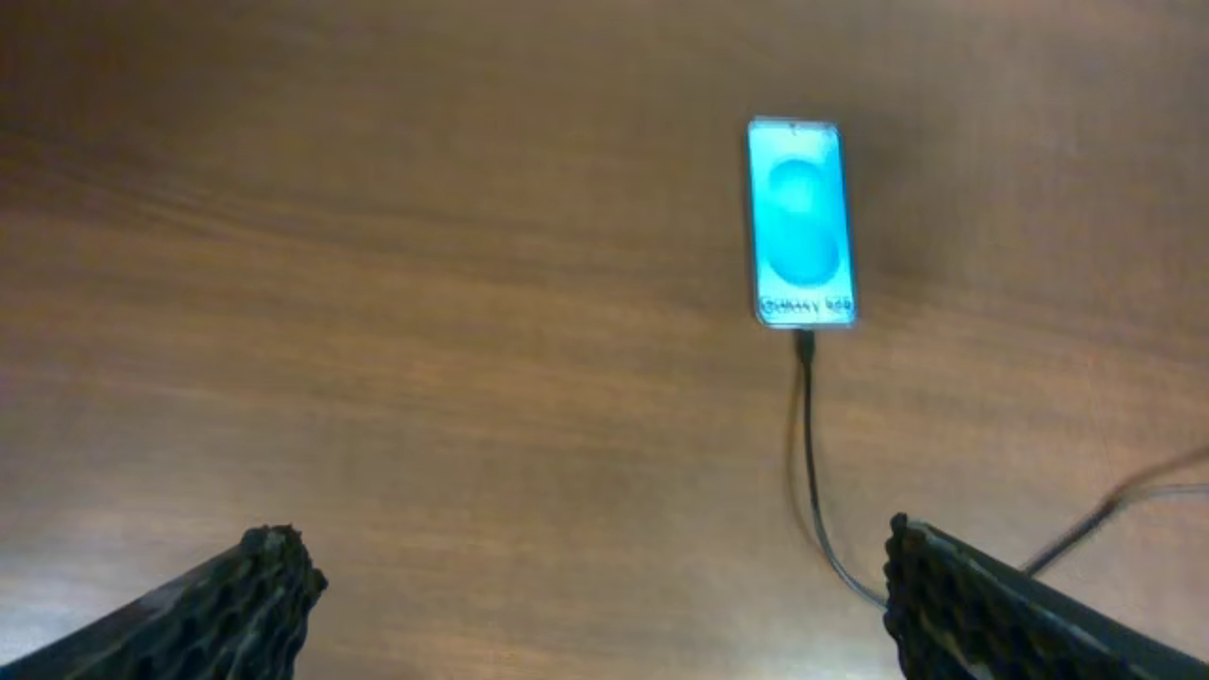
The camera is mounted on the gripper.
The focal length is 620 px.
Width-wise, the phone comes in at 70 millimeters.
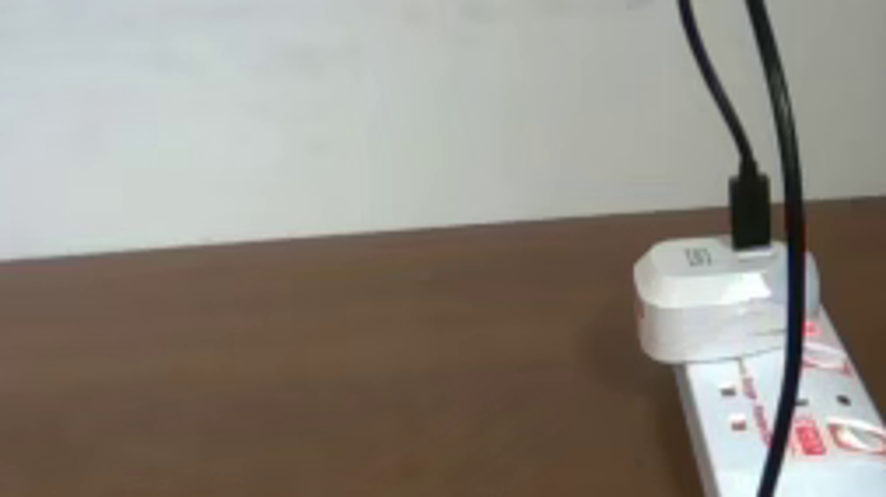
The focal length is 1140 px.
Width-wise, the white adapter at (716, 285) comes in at 54 millimeters.
